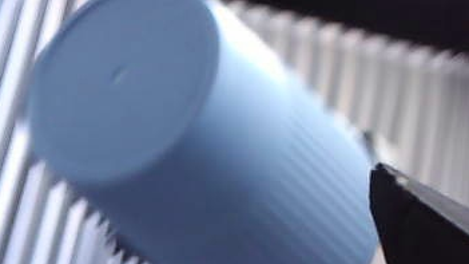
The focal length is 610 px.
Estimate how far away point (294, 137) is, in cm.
18.1
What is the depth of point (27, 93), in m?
0.199
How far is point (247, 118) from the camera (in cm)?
16.9
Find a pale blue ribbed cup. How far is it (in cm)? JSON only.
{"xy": [167, 113], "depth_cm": 16.5}
